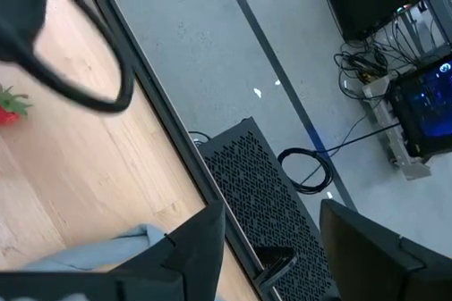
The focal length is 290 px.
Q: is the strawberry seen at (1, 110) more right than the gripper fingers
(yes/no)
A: No.
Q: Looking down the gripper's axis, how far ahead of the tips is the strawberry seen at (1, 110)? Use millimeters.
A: 189
